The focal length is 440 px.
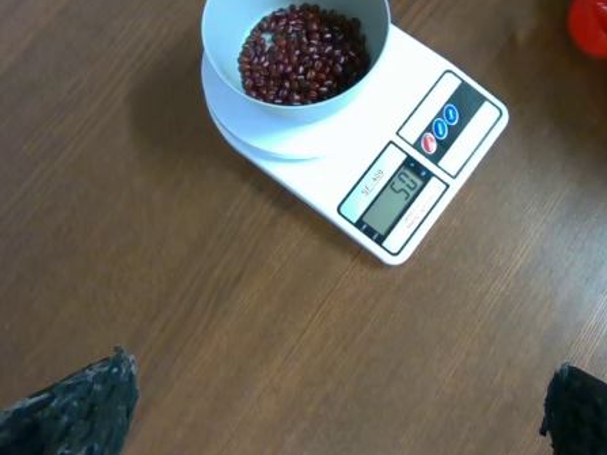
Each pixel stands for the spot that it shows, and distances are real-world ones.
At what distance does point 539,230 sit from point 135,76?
0.353 m

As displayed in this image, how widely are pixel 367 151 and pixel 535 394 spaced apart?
0.212 m

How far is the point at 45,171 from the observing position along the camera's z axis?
379 millimetres

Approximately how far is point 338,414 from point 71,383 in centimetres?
26.0

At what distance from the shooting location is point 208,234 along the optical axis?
350mm

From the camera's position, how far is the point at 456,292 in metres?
0.317

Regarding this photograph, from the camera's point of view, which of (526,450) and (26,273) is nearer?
(526,450)

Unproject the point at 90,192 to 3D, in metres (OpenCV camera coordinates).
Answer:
(-0.169, -0.028, 0.370)

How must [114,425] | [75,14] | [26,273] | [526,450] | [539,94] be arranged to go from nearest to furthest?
[114,425], [526,450], [539,94], [26,273], [75,14]

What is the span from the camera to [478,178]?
0.332 m

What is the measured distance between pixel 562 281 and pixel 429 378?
0.122 metres

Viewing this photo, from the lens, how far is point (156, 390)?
330 millimetres

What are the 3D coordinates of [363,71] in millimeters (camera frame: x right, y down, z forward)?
(43, -110, 308)

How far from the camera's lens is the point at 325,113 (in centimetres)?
29.5

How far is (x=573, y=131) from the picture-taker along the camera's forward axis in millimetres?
330

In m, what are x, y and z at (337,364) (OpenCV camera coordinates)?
(0.025, 0.099, 0.317)

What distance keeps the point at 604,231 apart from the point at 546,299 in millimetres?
71

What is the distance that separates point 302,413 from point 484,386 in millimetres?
131

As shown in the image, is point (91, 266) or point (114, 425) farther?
point (91, 266)

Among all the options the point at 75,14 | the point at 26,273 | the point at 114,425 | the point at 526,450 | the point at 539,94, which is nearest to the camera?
the point at 114,425

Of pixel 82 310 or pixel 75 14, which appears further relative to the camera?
pixel 75 14

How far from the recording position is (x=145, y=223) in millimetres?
358

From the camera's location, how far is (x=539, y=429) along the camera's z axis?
0.290 metres
